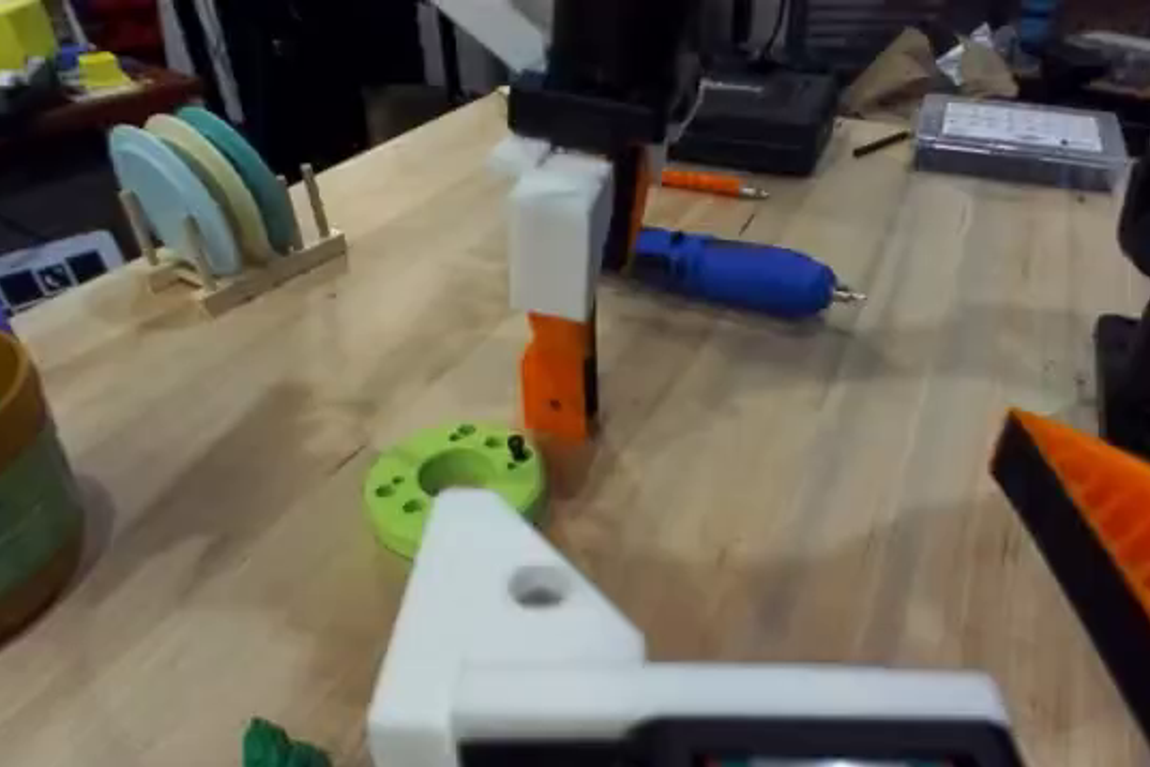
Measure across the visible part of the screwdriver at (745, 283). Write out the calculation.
Actual size ≈ 4.3 cm
Opposite edges: (740, 307), (753, 246)
Size in the image = √((753 − 740)² + (307 − 246)²) = 62 px
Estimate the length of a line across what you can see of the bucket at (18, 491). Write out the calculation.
Actual size ≈ 12.1 cm
Opposite edges: (20, 343), (20, 626)
Size in the image = 626 − 343 = 283 px
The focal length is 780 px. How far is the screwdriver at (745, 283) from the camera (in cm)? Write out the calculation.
Depth = focal length × actual size / size in the image = 780 × 4.3 / 62 = 54.1 cm
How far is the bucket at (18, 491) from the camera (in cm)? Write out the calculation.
Depth = focal length × actual size / size in the image = 780 × 12.1 / 283 = 33.3 cm
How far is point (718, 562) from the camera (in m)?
0.372
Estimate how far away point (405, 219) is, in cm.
69.2
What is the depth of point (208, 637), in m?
0.337
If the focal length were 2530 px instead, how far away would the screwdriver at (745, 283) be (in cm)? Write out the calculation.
Depth = focal length × actual size / size in the image = 2530 × 4.3 / 62 = 175.5 cm
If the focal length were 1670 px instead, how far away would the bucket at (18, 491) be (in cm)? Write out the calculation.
Depth = focal length × actual size / size in the image = 1670 × 12.1 / 283 = 71.4 cm
